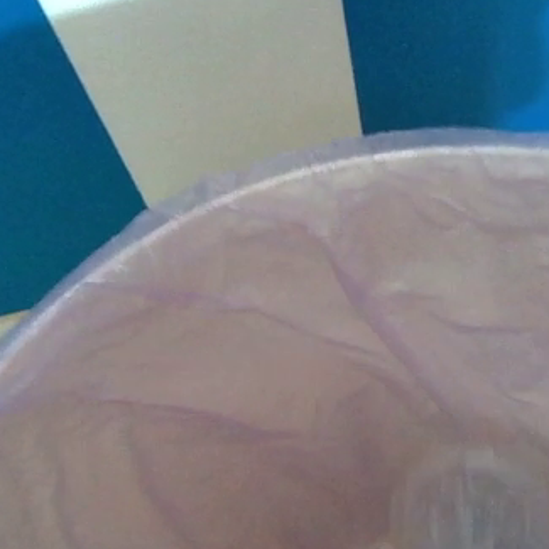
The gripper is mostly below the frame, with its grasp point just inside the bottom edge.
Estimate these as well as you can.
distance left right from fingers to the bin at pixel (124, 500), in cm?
left: 3.7 cm
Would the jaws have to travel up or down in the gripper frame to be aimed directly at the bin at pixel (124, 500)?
down
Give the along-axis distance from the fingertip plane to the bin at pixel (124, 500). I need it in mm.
114 mm
